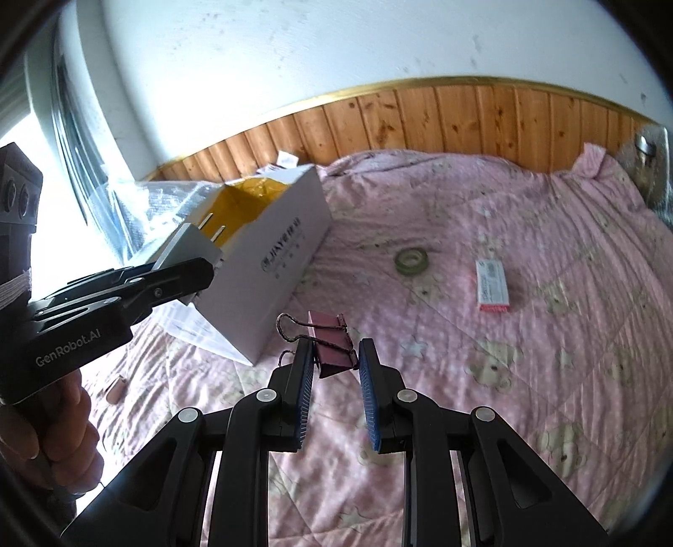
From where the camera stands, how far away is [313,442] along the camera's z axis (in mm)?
213

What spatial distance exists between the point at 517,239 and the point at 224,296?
16.28 inches

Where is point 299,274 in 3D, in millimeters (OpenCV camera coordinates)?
(-52, -6, 391)

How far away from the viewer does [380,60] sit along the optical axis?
0.42m

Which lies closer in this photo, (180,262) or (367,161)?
(180,262)

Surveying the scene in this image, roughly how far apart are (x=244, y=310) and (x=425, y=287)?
0.23 metres

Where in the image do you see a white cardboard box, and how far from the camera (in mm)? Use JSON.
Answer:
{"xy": [290, 256], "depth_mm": 366}

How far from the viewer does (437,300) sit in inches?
11.76

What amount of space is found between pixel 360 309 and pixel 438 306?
9.8cm

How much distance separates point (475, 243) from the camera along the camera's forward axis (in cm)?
34.5

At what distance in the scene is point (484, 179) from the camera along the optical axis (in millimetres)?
456

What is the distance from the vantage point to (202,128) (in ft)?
2.28

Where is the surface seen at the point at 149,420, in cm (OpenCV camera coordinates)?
(-26.8, 20.7, 26.3)

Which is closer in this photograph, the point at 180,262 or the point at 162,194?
the point at 180,262

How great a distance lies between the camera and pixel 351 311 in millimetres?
325

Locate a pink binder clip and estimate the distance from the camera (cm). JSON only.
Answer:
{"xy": [332, 343], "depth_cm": 12.5}

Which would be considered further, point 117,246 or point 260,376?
point 117,246

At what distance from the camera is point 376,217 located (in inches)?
18.42

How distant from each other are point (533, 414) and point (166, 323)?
0.49 m
